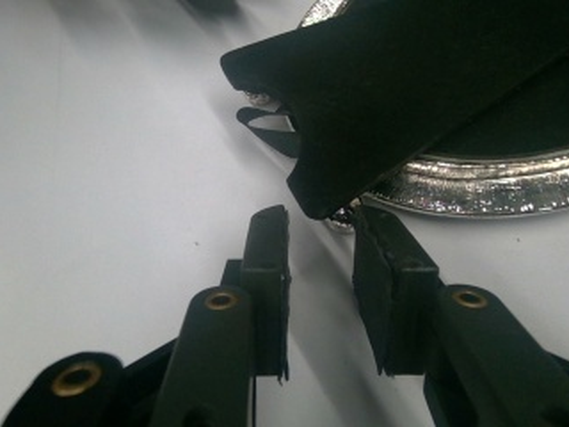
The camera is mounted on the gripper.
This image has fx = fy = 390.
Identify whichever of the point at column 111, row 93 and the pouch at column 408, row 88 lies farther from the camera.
Probably the point at column 111, row 93.
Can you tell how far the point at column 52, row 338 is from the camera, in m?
Its depth is about 0.117 m.
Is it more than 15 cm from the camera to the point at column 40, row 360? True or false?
false
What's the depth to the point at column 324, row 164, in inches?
Looks like 4.2 in.
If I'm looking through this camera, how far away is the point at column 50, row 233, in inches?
Around 5.2 in.
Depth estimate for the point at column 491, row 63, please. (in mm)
116 mm, roughly.
